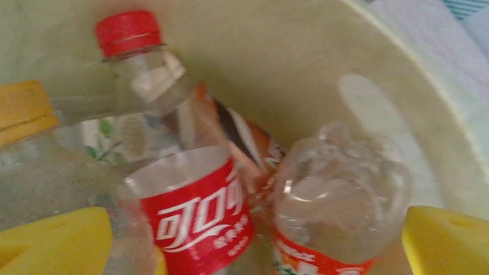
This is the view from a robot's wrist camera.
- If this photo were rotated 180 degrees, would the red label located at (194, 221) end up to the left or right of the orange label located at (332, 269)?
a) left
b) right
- b)
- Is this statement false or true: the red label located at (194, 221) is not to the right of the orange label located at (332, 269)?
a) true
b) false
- a)
